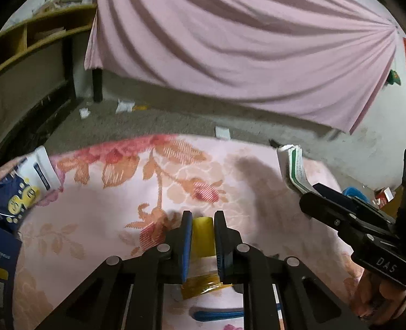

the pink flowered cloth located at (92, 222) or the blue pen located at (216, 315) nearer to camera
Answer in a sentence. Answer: In the depth comparison of the pink flowered cloth located at (92, 222) and the blue pen located at (216, 315), the closer one is the blue pen.
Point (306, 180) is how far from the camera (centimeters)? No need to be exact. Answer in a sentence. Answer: Point (306, 180) appears at a camera distance of 13 cm.
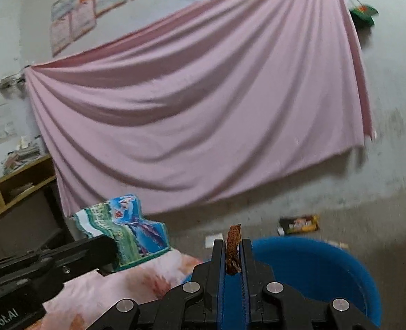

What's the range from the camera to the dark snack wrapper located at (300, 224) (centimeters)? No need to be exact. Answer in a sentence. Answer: The image puts the dark snack wrapper located at (300, 224) at a depth of 101 cm.
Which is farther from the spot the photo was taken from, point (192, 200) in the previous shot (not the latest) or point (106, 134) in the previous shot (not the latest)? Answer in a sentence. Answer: Comparing point (192, 200) in the previous shot (not the latest) with point (106, 134) in the previous shot (not the latest), the object at greater depth is point (106, 134) in the previous shot (not the latest).
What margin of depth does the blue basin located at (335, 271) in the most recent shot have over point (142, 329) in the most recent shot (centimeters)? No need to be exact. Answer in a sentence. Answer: From the camera, the blue basin located at (335, 271) in the most recent shot is more distant than point (142, 329) in the most recent shot by 17 cm.
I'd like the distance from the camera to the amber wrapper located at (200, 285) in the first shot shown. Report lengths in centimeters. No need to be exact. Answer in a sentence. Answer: From the lens, the amber wrapper located at (200, 285) in the first shot shown is about 9 cm away.
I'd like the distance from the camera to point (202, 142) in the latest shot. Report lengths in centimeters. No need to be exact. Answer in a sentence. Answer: Measured from the camera, point (202, 142) in the latest shot is 99 cm away.
